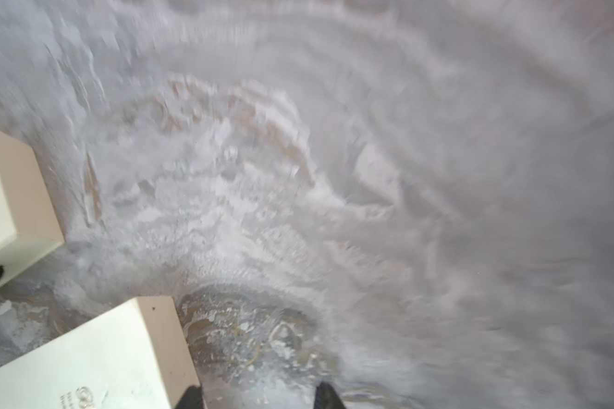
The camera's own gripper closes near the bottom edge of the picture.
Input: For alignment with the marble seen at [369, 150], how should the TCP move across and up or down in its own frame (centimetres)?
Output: Right by 6.2 centimetres, up by 4.4 centimetres
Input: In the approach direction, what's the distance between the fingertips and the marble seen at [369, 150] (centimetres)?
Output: 11.8 centimetres
